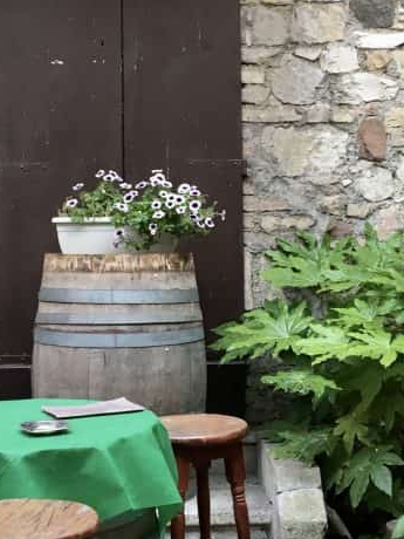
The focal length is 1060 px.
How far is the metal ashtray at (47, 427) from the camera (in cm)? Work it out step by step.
Opposite edges: (20, 429), (68, 427)
Physical span: about 12.2 cm
Span in the image = sqrt((68 - 20)^2 + (429 - 427)^2) = 48 px
Depth = focal length * physical span / span in the image = 1060 * 12.2 / 48 = 269.4 cm
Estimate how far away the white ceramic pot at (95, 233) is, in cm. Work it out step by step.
Opposite edges: (55, 235), (127, 235)
Physical span: about 30.0 cm
Span in the image = 127 - 55 = 72 px
Depth = focal length * physical span / span in the image = 1060 * 30.0 / 72 = 441.7 cm
